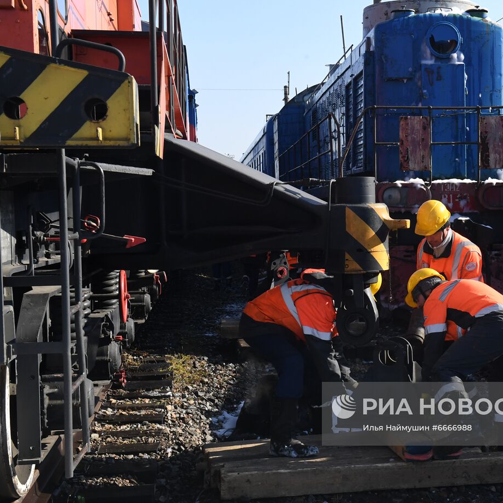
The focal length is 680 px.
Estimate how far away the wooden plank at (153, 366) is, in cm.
609.0
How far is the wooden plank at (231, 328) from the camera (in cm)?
693.4
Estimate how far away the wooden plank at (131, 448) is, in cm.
412.9
